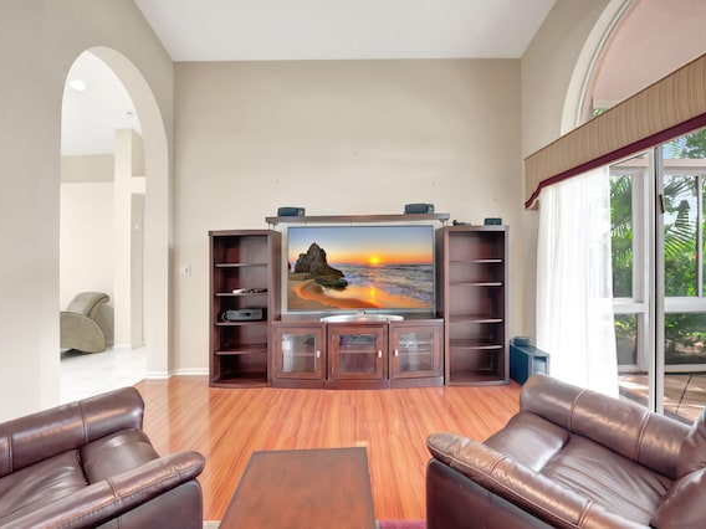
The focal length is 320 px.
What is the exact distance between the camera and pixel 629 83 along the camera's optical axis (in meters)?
2.26

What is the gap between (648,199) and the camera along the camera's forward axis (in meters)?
2.07

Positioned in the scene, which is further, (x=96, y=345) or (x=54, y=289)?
(x=96, y=345)

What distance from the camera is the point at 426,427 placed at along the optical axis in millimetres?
2356

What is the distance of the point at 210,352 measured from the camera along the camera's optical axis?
10.6 feet

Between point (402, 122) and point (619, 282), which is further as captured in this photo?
point (402, 122)

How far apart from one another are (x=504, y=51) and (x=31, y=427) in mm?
4671

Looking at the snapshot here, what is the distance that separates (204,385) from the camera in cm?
325

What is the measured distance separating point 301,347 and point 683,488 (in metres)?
2.72

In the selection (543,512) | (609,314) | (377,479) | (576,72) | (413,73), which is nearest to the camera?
(543,512)

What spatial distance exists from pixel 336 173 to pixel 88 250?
4293 mm

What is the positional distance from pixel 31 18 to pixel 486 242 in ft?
12.9

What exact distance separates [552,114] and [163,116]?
3874mm

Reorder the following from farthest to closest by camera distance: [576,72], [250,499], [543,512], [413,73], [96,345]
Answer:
1. [96,345]
2. [413,73]
3. [576,72]
4. [250,499]
5. [543,512]

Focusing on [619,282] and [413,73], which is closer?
[619,282]

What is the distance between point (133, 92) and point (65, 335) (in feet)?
10.6

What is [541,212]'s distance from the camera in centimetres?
299

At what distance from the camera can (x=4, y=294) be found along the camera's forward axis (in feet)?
5.75

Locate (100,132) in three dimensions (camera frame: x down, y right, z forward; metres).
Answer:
(-1.94, -3.72, 4.69)

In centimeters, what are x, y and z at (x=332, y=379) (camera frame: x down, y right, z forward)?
(110, -20, 308)

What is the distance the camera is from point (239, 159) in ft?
11.7

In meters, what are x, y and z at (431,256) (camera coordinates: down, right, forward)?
(-0.08, 0.81, 3.30)

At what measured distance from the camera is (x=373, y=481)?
1762mm
